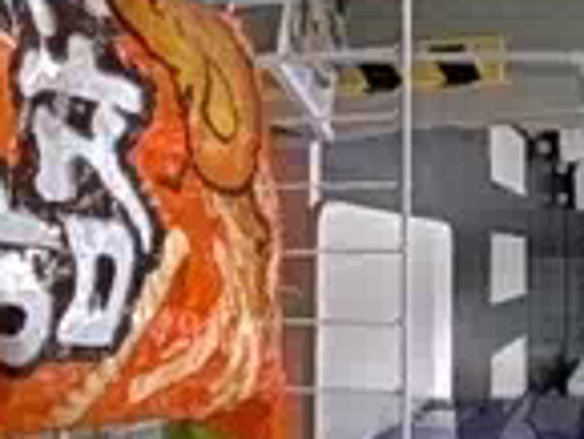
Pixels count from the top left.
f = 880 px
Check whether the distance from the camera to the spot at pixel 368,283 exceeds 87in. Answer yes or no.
No.

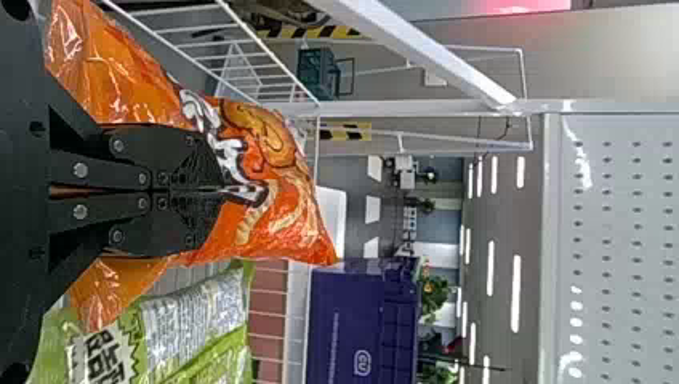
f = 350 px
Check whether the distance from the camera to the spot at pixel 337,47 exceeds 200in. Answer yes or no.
No.

